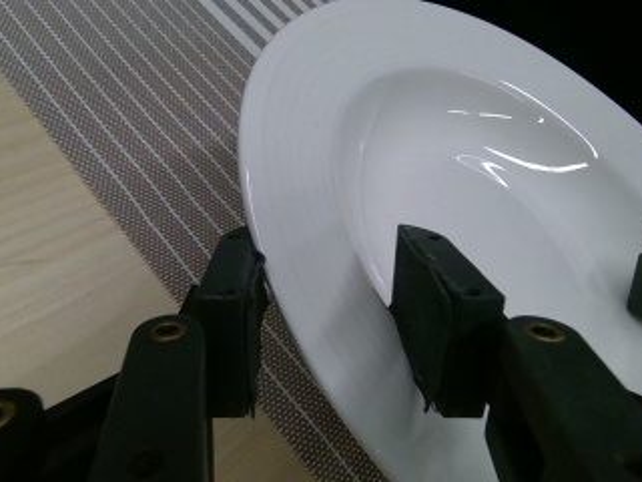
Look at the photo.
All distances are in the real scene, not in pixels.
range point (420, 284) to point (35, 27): 270 mm
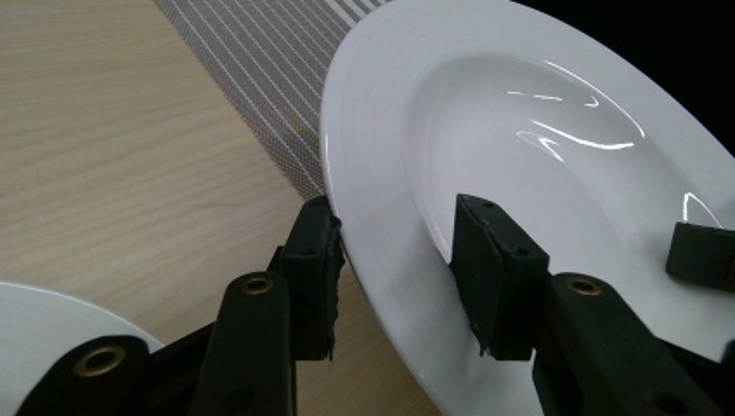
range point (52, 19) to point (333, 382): 283 mm
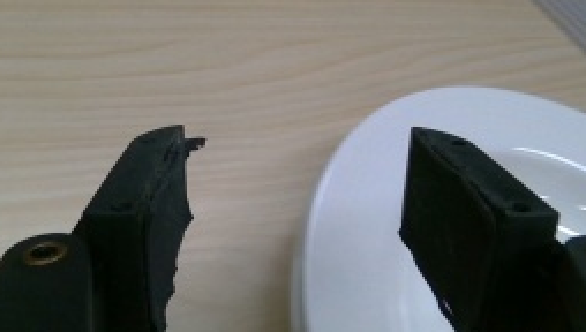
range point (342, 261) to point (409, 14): 228 mm
